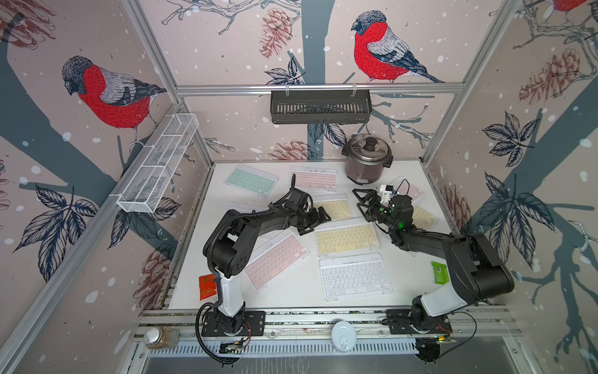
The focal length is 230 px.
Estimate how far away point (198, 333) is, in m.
0.705
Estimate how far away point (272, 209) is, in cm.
69.8
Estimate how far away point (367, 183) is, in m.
1.083
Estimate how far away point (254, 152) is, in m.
1.239
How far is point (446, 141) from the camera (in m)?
1.120
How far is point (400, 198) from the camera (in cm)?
73.3
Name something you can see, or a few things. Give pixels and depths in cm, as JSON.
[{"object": "white round cap", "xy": [344, 335], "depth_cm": 67.7}, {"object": "left black cable", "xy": [200, 314], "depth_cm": 70.9}, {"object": "glass jar", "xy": [167, 337], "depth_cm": 67.3}, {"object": "aluminium front rail", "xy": [486, 323], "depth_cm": 76.3}, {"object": "steel rice cooker", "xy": [368, 155], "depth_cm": 99.9}, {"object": "green keyboard", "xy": [261, 183], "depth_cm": 113.7}]
